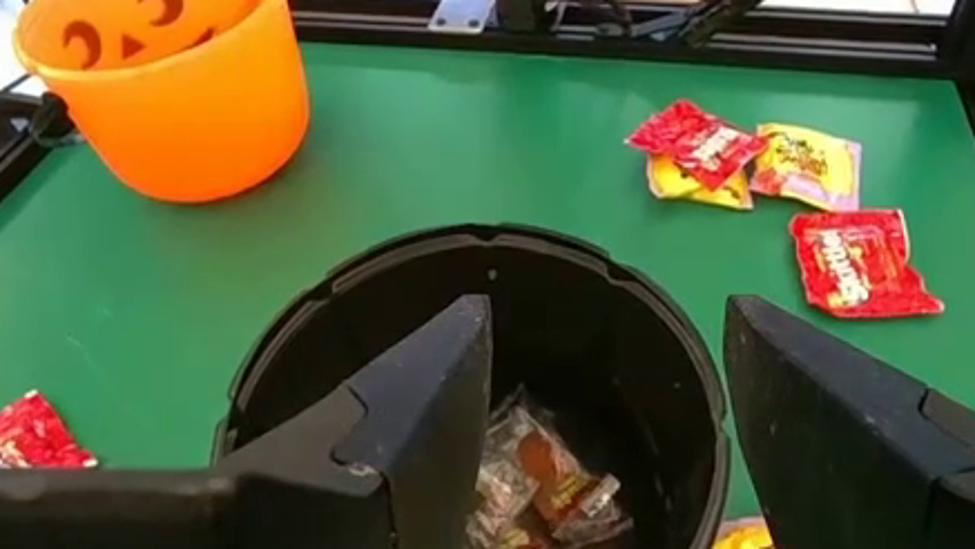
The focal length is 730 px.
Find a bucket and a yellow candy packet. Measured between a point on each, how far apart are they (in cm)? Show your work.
Bucket: pixel (177, 94), depth ≈ 43.6 cm
Yellow candy packet: pixel (672, 184), depth ≈ 48.7 cm
Gap in the image plane ≈ 31.5 cm
Depth gap = 48.7 − 43.6 = 5.1 cm
Distance = √(gap in the image plane² + depth gap²) = √(31.5² + 5.1²) = 31.9 cm
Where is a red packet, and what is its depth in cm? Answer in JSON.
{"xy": [851, 244], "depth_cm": 45.2}
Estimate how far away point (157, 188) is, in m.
0.50
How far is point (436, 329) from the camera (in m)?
0.09
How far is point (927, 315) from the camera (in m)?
0.42
